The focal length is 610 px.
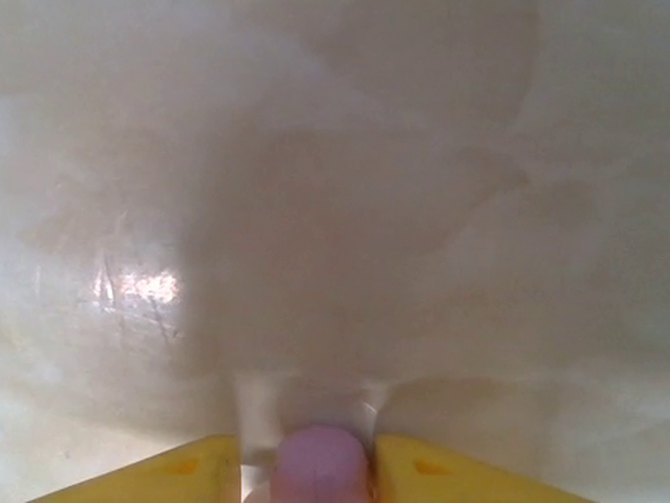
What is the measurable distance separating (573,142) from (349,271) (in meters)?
0.03

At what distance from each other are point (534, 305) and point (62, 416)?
0.08m

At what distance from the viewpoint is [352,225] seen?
7.6 centimetres

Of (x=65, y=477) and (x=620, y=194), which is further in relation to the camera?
(x=65, y=477)

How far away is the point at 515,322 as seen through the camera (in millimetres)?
80

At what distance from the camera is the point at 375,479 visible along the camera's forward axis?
0.300 feet

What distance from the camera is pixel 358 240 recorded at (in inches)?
3.04

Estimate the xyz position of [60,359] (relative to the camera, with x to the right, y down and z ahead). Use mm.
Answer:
(-43, 17, 92)

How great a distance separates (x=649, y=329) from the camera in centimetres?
7.8

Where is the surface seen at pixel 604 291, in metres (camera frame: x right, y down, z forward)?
(0.033, 0.005, 0.077)

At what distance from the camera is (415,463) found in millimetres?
81

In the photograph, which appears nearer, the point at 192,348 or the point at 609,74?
the point at 609,74

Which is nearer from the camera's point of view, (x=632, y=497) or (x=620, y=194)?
(x=620, y=194)

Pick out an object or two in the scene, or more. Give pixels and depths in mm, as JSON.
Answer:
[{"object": "pink-purple earbud", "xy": [326, 494], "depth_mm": 86}]

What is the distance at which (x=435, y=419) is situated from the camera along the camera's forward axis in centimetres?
8.9

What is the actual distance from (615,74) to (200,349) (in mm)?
64

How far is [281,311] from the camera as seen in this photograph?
0.08 meters

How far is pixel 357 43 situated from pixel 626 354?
52 millimetres
